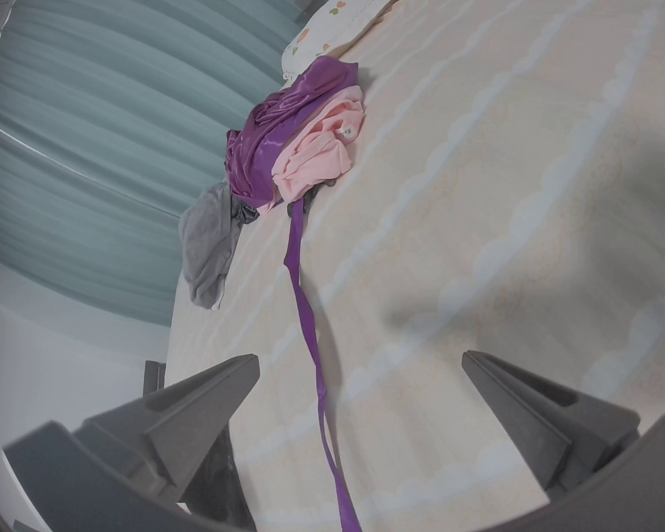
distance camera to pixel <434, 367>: 0.105 m.
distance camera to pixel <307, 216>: 0.248 m.
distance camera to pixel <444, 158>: 0.131 m.
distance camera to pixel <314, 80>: 0.197 m.
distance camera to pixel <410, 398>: 0.110 m.
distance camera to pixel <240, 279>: 0.366 m.
